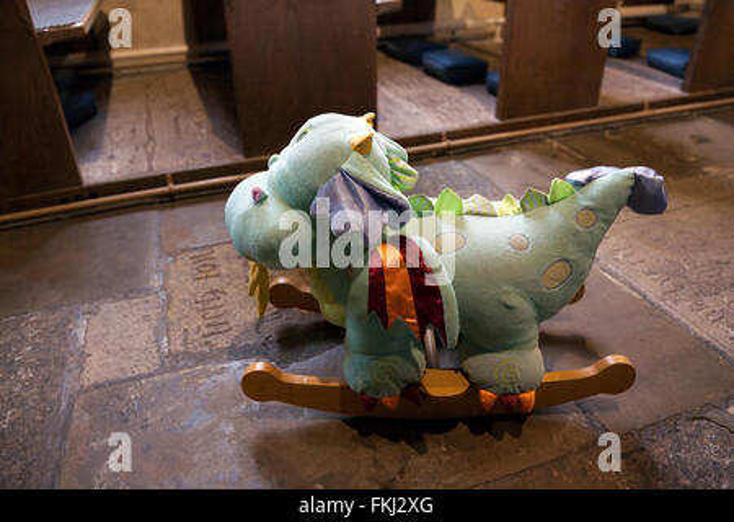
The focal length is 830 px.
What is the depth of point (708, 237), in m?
1.95
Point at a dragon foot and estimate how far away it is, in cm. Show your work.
Location: (395, 398)
Edges: (362, 403), (424, 393)
Apparent span = sqrt((424 - 362)**2 + (403 - 393)**2) = 63 px
True span ~ 10.2 cm
Depth = focal length * true span / apparent span = 830 * 10.2 / 63 = 134.4 cm
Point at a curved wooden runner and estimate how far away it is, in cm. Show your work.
Location: (437, 389)
Edges: (245, 392), (633, 382)
Apparent span = sqrt((633 - 245)**2 + (392 - 382)**2) = 388 px
True span ~ 64.3 cm
Depth = focal length * true span / apparent span = 830 * 64.3 / 388 = 137.5 cm
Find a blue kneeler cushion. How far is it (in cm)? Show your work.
Location: (454, 67)
Edges: (423, 61), (485, 74)
Apparent span = sqrt((485 - 423)**2 + (74 - 61)**2) = 63 px
True span ~ 22.5 cm
Depth = focal length * true span / apparent span = 830 * 22.5 / 63 = 296.4 cm
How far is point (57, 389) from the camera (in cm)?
151.8
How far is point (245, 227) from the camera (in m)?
1.29
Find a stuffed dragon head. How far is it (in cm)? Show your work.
Location: (309, 176)
Edges: (234, 240), (390, 139)
Apparent span = sqrt((390 - 234)**2 + (240 - 139)**2) = 186 px
True span ~ 28.3 cm
Depth = focal length * true span / apparent span = 830 * 28.3 / 186 = 126.3 cm
